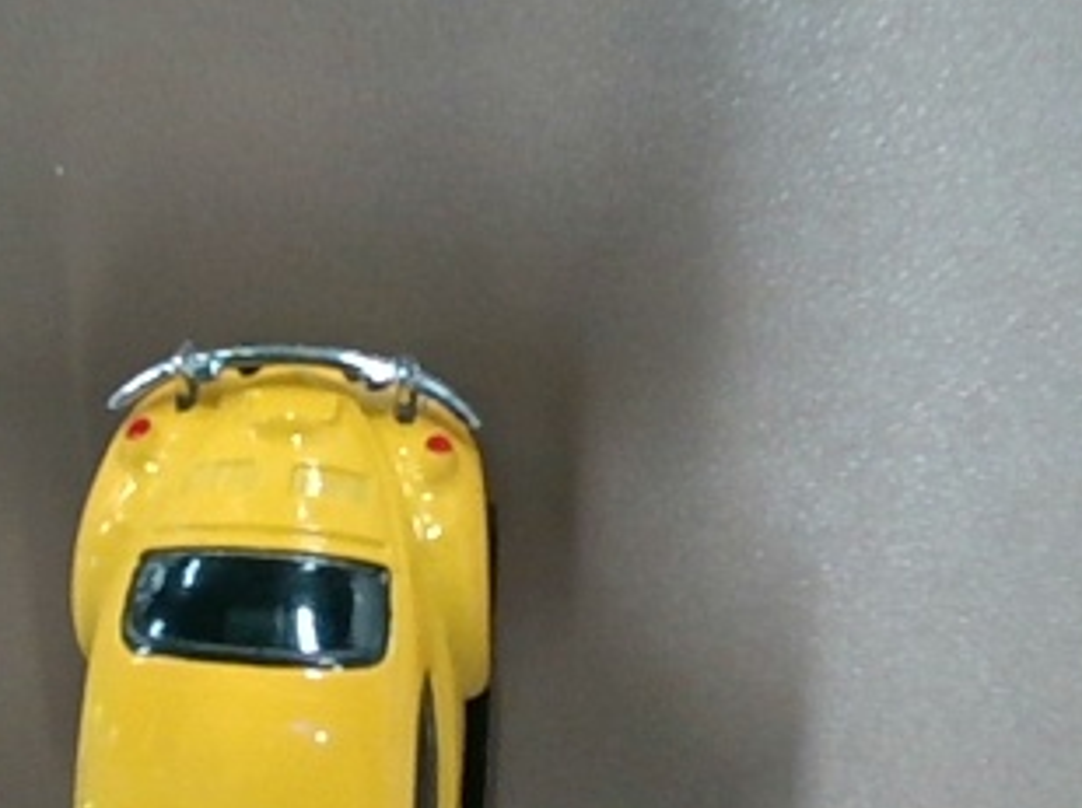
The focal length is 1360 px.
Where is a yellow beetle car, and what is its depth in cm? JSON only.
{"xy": [285, 536], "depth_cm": 13.0}
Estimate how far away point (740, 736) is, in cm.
16.0
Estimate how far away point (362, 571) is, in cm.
13.0
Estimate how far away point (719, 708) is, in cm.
16.0
